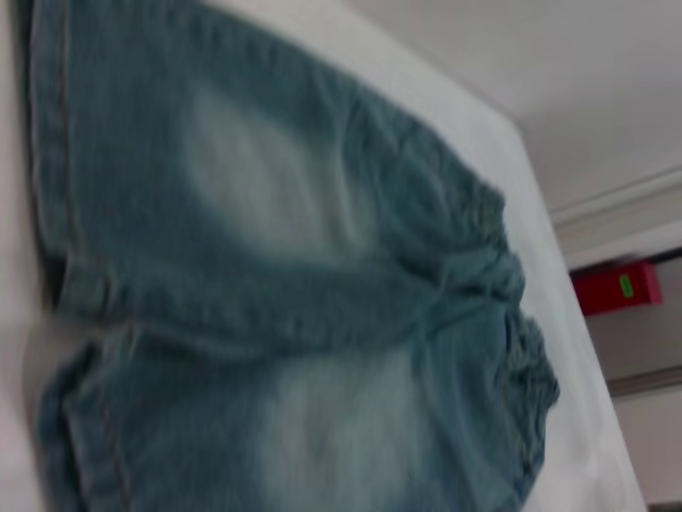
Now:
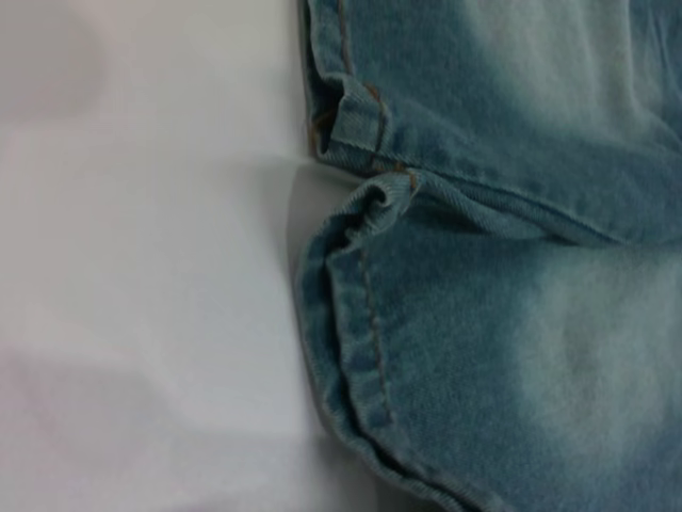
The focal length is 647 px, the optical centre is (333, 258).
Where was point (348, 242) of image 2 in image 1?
[79, 388]
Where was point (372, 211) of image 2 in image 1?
[96, 361]
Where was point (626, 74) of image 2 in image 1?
[344, 209]
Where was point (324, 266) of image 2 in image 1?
[60, 409]
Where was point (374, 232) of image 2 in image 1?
[100, 374]
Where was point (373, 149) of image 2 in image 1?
[102, 304]
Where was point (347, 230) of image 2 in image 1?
[77, 377]
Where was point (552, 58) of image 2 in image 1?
[275, 205]
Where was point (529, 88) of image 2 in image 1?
[255, 231]
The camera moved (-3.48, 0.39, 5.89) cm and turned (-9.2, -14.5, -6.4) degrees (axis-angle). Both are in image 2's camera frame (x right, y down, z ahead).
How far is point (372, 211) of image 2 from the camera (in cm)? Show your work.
In image 1: (96, 361)
Lens distortion: small
Corrected for the turn = (96, 361) rotated by (9.2, 14.5, 6.4) degrees = (267, 237)
Disparity in x = 267 - 372 = -105 px
Pixels from centre = 267 - 333 = -66 px
Depth = (focal length × move right - pixels from centre × move ahead) / disparity = (647 × (-3.48) - (-66) × 5.89) / (-105) = (-2251.56 - (-388.74)) / (-105) = -1862.82 / (-105) = 17.7 cm
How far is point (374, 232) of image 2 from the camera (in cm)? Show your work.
In image 1: (100, 374)
Lens distortion: small
Corrected for the turn = (100, 374) rotated by (9.2, 14.5, 6.4) degrees = (270, 249)
Disparity in x = 270 - 374 = -104 px
Pixels from centre = 270 - 333 = -63 px
Depth = (focal length × move right - pixels from centre × move ahead) / disparity = (647 × (-3.48) - (-63) × 5.89) / (-104) = (-2251.56 - (-371.07)) / (-104) = -1880.49 / (-104) = 18.1 cm
